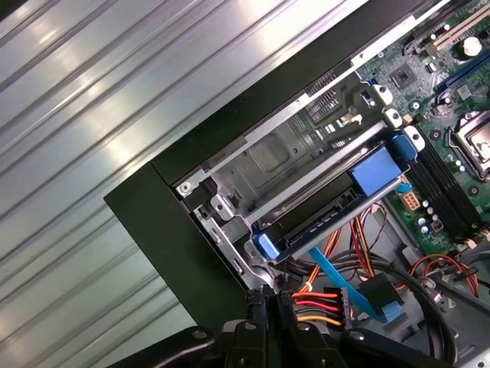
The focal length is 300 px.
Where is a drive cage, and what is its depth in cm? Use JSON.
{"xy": [276, 153], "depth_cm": 34.6}
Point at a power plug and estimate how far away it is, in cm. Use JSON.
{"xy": [344, 303], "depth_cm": 18.7}
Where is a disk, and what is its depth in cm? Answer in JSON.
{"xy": [310, 221], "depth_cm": 19.6}
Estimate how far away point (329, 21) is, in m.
0.342
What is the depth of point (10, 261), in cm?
35.3
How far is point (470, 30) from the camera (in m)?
0.322
